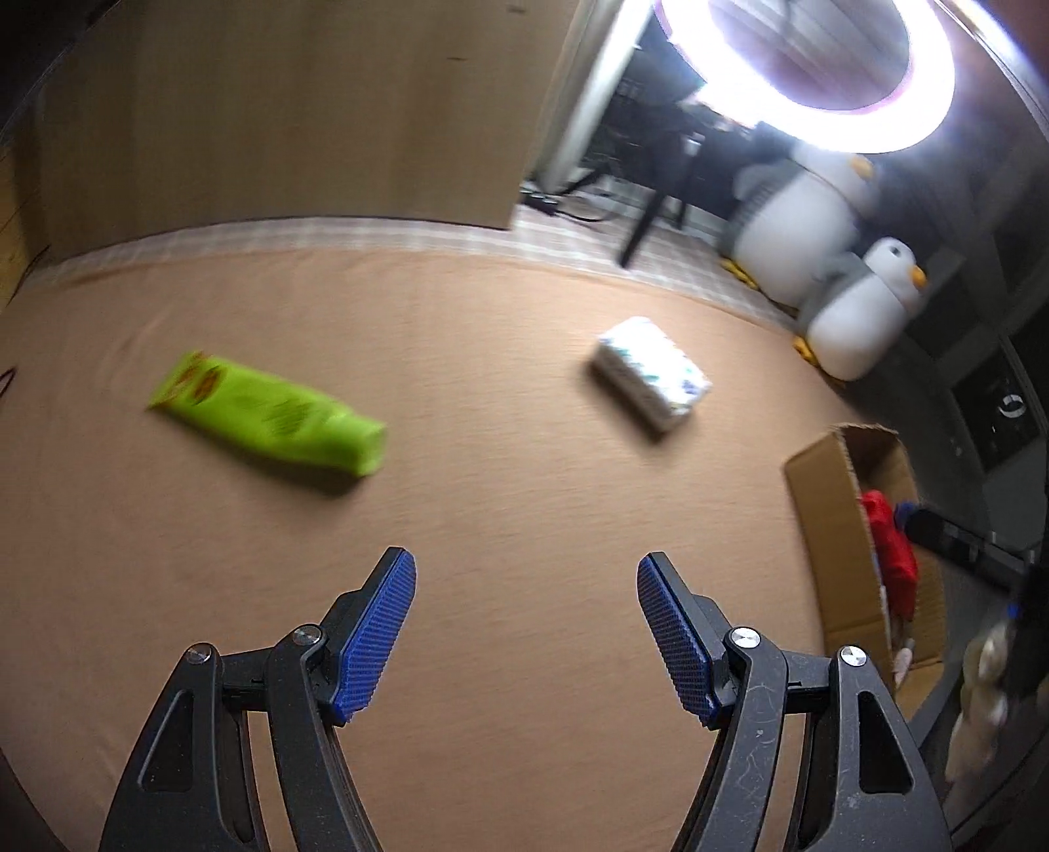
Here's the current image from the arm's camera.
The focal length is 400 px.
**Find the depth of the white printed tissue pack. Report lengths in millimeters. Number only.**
249

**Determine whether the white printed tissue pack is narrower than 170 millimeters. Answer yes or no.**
Yes

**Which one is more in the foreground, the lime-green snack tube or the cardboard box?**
lime-green snack tube

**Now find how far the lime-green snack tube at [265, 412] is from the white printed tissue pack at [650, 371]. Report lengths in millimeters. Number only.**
229

